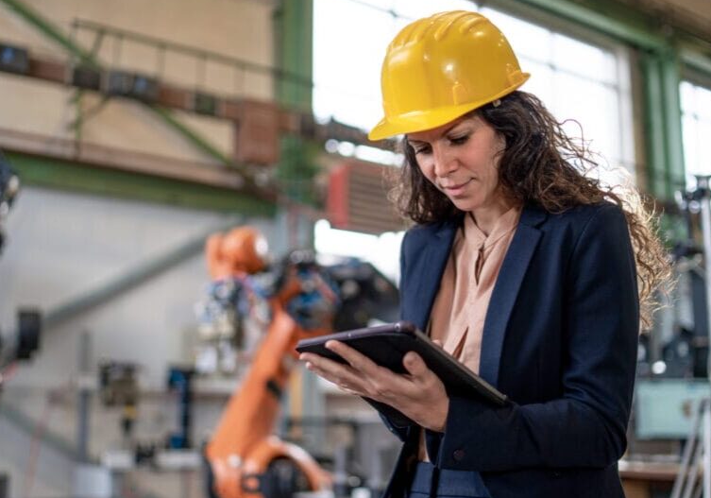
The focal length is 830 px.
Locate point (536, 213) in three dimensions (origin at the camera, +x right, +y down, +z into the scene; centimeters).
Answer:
(25, -5, 113)

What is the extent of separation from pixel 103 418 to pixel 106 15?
3373 millimetres

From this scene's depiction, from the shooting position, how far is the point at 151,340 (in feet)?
22.7

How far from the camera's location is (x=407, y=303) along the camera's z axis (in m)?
1.26

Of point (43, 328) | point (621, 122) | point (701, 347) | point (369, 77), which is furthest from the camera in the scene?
point (621, 122)

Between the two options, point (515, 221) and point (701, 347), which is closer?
point (515, 221)

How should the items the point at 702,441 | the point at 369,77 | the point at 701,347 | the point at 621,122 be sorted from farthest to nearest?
the point at 621,122, the point at 369,77, the point at 701,347, the point at 702,441

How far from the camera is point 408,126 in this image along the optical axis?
1160mm

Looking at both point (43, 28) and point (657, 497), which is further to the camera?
point (43, 28)

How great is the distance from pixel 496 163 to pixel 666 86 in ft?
35.1

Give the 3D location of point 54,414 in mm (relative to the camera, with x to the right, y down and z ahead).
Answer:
(-2292, 1257, 6279)

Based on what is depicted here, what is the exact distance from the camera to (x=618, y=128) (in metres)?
11.2

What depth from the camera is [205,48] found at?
7.60 meters

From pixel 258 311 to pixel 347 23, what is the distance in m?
4.76

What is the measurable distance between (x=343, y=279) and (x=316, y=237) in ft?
10.1

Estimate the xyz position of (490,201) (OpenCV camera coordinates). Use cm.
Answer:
(20, -7, 121)

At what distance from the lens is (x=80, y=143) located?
6642mm

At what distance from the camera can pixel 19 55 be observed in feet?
18.5

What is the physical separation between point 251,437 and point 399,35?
3.47m

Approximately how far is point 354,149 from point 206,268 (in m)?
1.90

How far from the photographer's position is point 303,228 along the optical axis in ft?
24.4

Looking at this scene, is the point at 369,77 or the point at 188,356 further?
the point at 369,77

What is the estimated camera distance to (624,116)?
1119 centimetres
